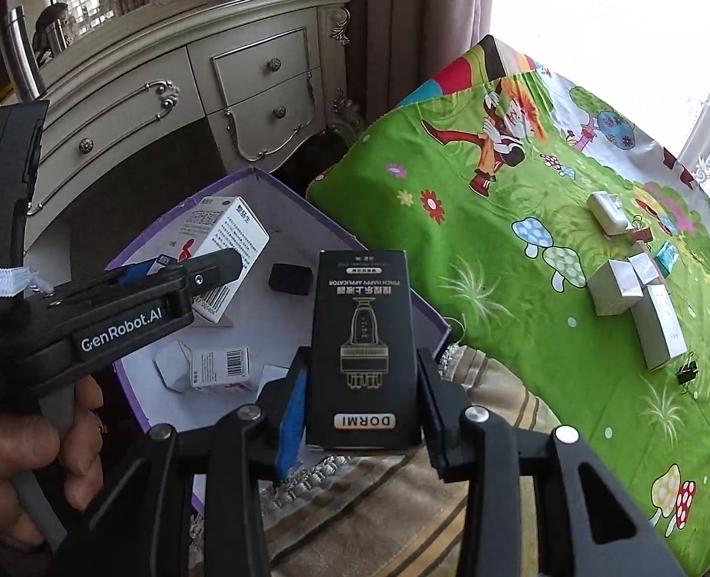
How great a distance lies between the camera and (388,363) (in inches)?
3.97

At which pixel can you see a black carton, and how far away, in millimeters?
(366, 343), 105 millimeters

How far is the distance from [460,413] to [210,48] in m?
0.58

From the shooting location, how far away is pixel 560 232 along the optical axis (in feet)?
0.95

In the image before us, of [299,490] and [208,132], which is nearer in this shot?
[299,490]

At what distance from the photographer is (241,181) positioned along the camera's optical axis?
34.6 cm

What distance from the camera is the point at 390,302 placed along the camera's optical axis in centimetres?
11.3

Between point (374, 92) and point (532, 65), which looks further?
point (374, 92)

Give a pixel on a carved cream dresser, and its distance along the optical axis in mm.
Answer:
(168, 88), 366 mm

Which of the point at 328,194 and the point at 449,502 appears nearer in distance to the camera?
the point at 449,502

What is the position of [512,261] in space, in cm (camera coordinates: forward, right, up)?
(26.5, 14.9, 2.5)

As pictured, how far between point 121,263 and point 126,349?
284 millimetres

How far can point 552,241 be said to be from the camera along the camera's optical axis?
0.28 metres

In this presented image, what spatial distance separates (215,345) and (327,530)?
0.29 metres

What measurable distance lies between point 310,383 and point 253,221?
0.12 meters

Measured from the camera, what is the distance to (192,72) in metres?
0.37

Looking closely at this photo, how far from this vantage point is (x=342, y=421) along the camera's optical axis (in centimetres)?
9.1

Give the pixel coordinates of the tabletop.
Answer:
(536, 283)

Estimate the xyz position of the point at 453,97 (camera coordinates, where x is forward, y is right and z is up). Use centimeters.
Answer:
(32.3, 12.3, 24.2)

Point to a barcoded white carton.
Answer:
[218, 364]

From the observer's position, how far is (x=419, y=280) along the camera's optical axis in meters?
0.26
